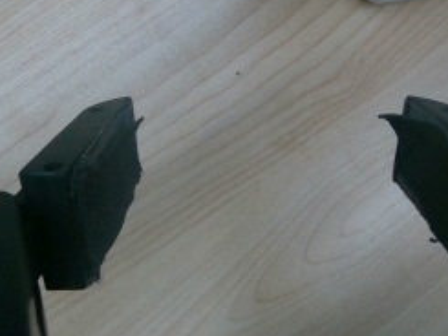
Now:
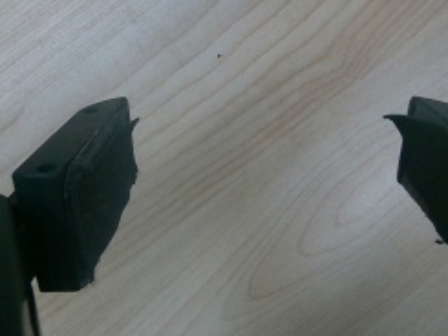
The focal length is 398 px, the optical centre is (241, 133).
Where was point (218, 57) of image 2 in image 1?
[237, 74]
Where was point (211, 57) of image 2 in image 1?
[230, 74]
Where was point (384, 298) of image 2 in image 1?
[384, 308]
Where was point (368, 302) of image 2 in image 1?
[368, 311]
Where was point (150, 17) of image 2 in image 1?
[177, 35]
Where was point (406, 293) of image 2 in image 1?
[405, 304]
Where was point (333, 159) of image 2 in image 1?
[340, 174]
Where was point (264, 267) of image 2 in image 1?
[271, 272]
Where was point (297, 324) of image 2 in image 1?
[300, 329]
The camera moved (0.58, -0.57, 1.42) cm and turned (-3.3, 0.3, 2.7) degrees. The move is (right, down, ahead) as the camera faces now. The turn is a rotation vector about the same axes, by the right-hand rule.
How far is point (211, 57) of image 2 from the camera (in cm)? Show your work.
Match in image 1: (230, 74)
Lens distortion: small
Without the rotation = (230, 74) rotated by (3.3, -0.3, -2.7) degrees = (224, 51)
Parallax in x = 224 - 211 = 13 px
Pixels from centre = 224 - 241 = -17 px
Depth = (focal length * move right - pixels from centre * move ahead) / parallax = (398 * 0.58 - (-17) * 1.42) / 13 = (230.84 - (-24.14)) / 13 = 254.98 / 13 = 19.6 cm
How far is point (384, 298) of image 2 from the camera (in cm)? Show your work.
Match in image 1: (384, 308)
Lens distortion: small
Without the rotation = (384, 308) rotated by (3.3, -0.3, -2.7) degrees = (386, 274)
Parallax in y = 274 - 298 = -24 px
Pixels from centre = 274 - 133 = 141 px
Depth = (focal length * move down - pixels from centre * move ahead) / parallax = (398 * (-0.57) - 141 * 1.42) / (-24) = (-226.86 - 200.22) / (-24) = -427.08 / (-24) = 17.8 cm
